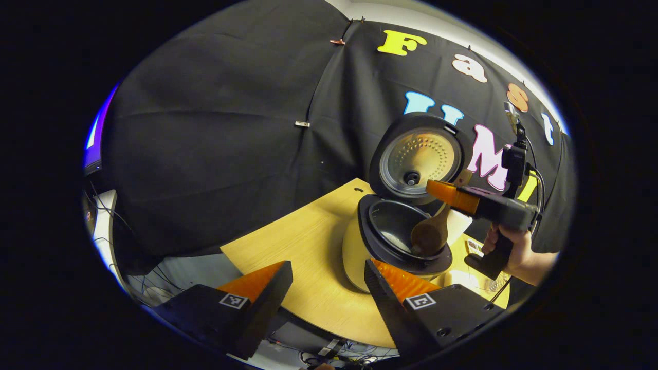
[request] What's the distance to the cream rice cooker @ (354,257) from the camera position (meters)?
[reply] Maybe 0.276 metres.
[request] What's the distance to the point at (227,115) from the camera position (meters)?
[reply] Maybe 0.479 metres.
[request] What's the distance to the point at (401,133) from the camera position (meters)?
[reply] Maybe 0.292 metres.
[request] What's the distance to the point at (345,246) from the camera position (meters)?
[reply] Maybe 0.328 metres.
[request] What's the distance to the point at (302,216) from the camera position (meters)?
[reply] Maybe 0.487 metres.
